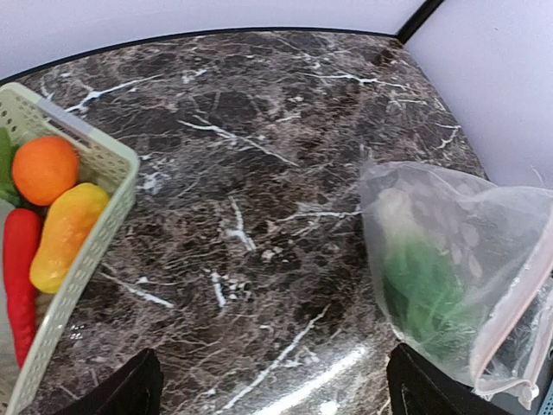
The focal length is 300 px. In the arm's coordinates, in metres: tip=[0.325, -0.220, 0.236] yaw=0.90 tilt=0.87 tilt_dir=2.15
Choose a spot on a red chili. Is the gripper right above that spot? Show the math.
Red chili: pixel (23, 224)
Where the gripper would land: (200, 337)
Gap right in the picture ≈ -0.195 m
Gap up in the picture ≈ 0.089 m
Picture right, in the arm's axes = (cos(yaw), sin(yaw)) = (cos(0.90), sin(0.90)) = (0.622, 0.783)
Picture up, in the arm's axes = (-sin(yaw), cos(yaw)) = (-0.783, 0.622)
Move = gap right * picture right + gap up * picture up = -0.195 * (0.622, 0.783) + 0.089 * (-0.783, 0.622) = (-0.191, -0.097) m
Target = tip + move = (0.325, -0.220) + (-0.191, -0.097) = (0.134, -0.317) m
Length of the move = sqrt((-0.191)^2 + (-0.097)^2) = 0.214 m
Lined up (within 0.02 m)? 0.214 >= 0.02, so no
